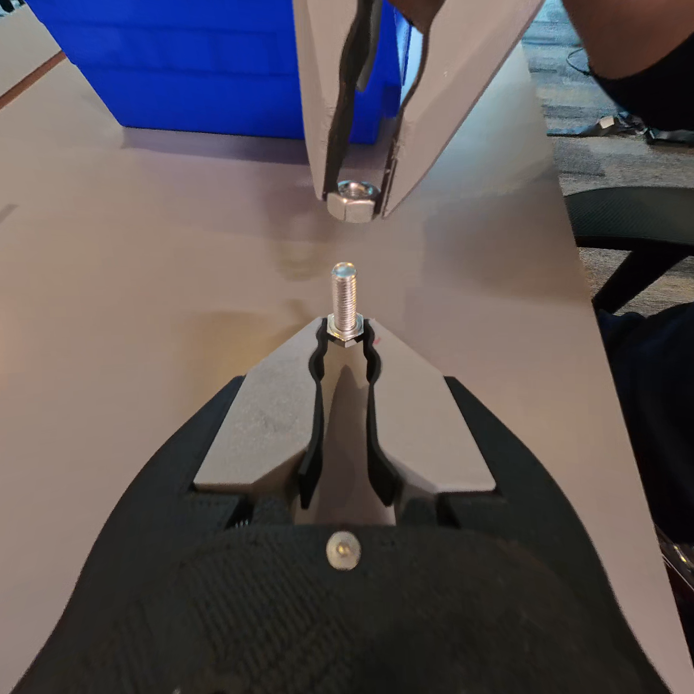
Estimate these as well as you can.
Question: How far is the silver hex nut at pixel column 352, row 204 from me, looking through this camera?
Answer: Close to 3.7 in.

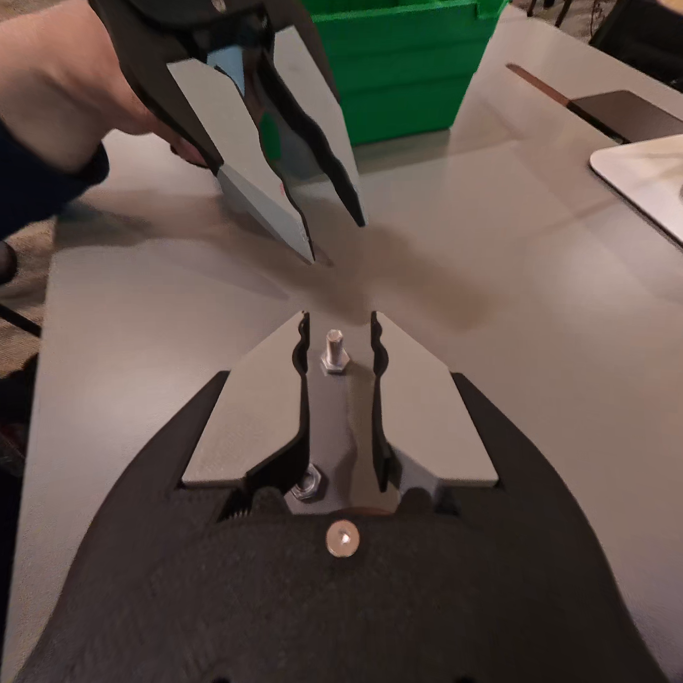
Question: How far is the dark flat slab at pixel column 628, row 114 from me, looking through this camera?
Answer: Close to 14.1 in.

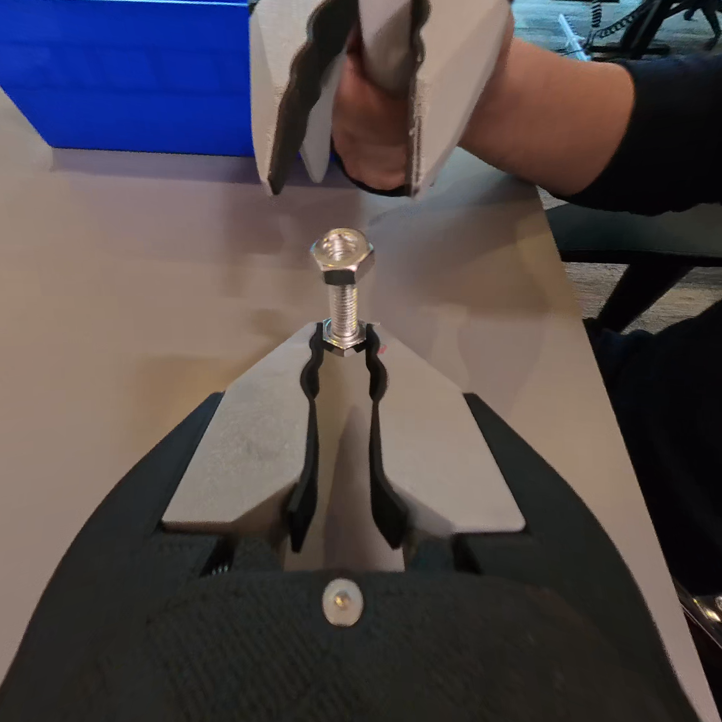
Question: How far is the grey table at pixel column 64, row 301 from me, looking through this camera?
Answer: Close to 8.5 in.

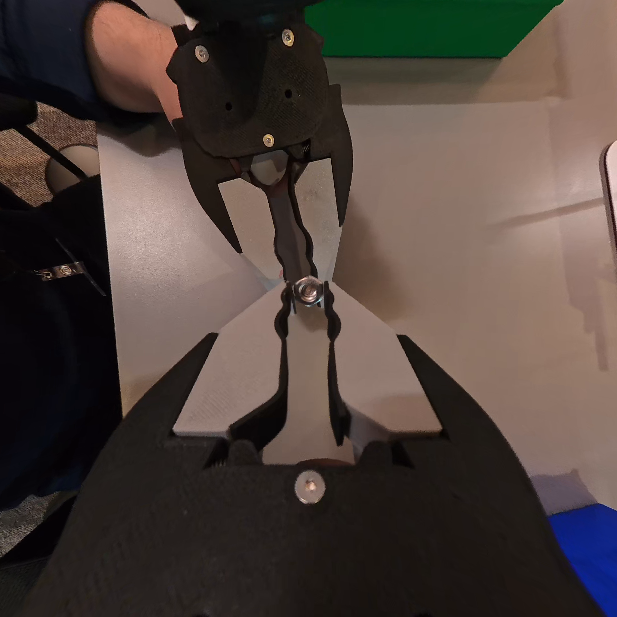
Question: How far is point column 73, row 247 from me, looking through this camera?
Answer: Close to 13.1 in.

